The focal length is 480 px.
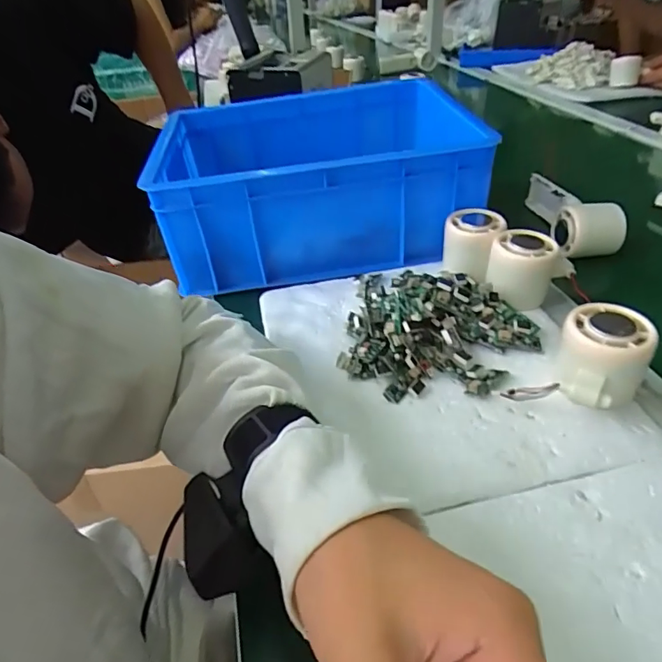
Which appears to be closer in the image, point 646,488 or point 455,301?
point 646,488

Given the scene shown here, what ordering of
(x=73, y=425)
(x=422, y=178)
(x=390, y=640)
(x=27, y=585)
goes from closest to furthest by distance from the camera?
(x=390, y=640), (x=27, y=585), (x=73, y=425), (x=422, y=178)

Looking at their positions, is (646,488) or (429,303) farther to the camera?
(429,303)

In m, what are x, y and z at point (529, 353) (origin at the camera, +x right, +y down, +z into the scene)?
(0.162, 0.018, 0.394)

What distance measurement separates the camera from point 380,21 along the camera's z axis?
202.5 centimetres

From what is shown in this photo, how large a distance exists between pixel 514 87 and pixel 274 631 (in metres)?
1.339

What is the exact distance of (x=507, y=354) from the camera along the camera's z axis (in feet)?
1.300

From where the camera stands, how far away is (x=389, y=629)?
0.161 metres

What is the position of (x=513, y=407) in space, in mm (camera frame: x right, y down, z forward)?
(131, 55, 346)

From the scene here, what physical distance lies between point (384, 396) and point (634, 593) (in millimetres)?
183

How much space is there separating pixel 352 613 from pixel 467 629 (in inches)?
1.51

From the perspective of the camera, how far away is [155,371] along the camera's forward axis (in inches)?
11.27

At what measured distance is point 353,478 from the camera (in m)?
0.209

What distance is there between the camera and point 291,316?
0.469m

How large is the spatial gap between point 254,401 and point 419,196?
1.004 ft

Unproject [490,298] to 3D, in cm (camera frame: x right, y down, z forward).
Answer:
(14.1, -2.9, 43.0)

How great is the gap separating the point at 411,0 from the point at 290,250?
1.999 m

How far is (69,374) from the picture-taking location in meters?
0.254

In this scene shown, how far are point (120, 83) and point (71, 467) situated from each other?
66.43 inches

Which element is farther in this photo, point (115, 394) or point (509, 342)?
point (509, 342)

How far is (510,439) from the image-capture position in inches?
12.86

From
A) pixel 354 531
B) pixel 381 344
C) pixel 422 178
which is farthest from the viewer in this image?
pixel 422 178

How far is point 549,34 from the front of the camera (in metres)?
1.271
